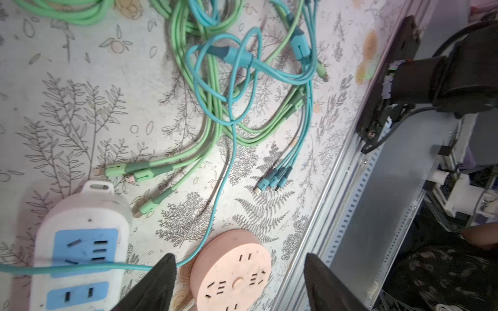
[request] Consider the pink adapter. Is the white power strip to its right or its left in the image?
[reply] left
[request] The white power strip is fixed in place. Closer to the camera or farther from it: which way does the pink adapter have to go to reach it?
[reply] closer
